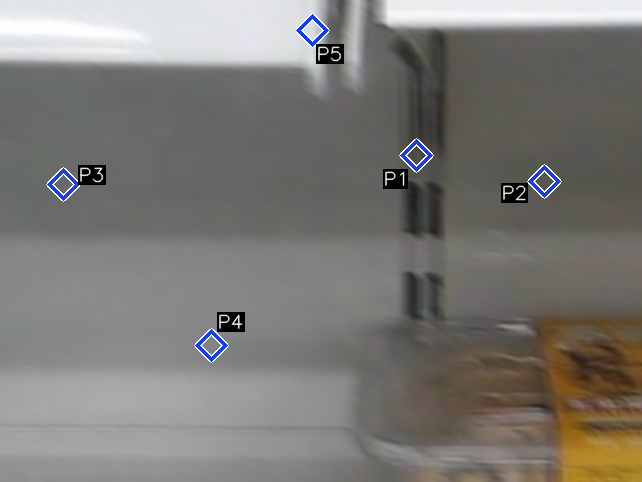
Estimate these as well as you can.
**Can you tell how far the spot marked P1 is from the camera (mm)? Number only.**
608

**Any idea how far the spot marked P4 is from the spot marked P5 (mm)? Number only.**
429

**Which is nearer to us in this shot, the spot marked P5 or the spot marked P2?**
spot marked P5

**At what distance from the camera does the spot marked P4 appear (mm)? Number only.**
653

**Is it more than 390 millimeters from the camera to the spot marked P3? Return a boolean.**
true

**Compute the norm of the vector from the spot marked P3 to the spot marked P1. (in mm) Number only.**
181

